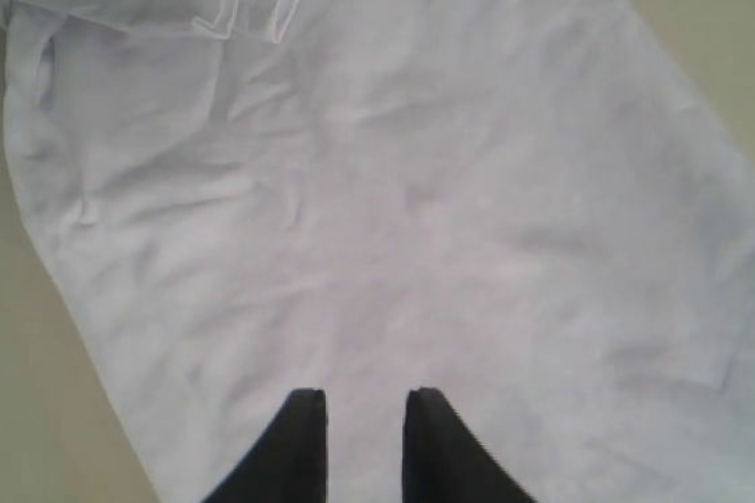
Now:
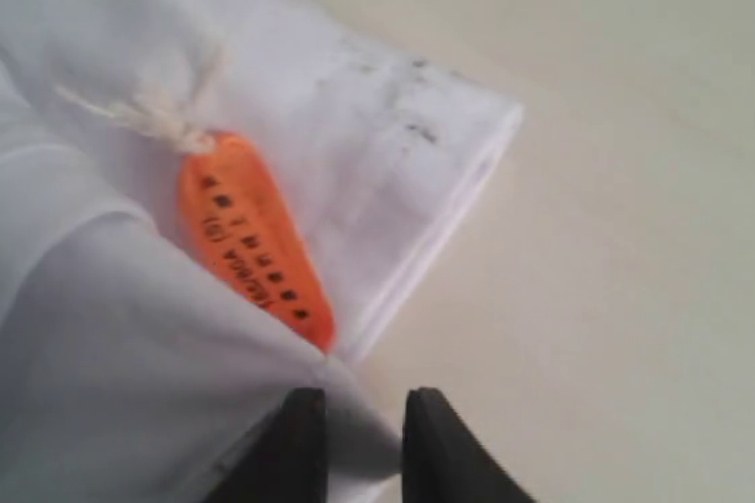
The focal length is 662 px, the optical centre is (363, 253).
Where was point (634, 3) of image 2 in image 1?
out of view
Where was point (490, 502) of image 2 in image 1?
on the gripper
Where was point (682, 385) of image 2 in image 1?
out of view
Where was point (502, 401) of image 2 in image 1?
[717, 308]
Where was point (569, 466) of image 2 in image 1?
[748, 358]
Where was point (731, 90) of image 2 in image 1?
out of view
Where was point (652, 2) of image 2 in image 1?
out of view
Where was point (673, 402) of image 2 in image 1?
out of view
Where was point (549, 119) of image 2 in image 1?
out of view
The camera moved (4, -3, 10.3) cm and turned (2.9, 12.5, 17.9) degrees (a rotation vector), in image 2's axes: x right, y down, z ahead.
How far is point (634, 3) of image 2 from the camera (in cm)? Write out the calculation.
In image 1: out of view, so can't triangulate
Depth ~ 16.4 cm
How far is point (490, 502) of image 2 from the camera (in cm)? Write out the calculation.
In image 1: it moves with the camera, so can't triangulate
Depth ~ 8.0 cm
